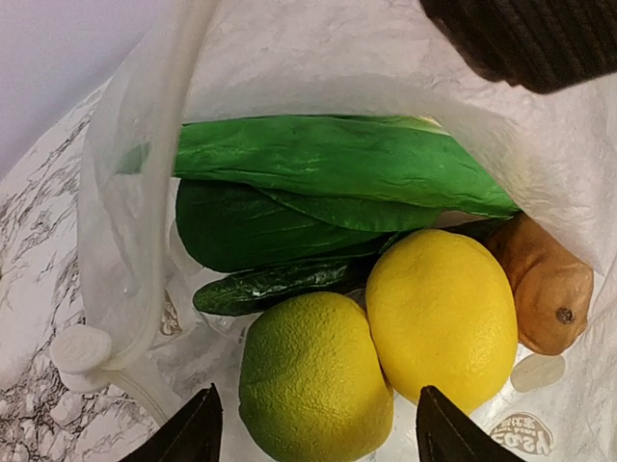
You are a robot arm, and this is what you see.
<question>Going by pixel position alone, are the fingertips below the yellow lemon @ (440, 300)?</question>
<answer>yes</answer>
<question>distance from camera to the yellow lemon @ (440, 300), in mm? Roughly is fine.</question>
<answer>approximately 112 millimetres</answer>
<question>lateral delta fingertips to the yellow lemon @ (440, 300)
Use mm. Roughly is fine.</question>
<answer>right: 45 millimetres</answer>
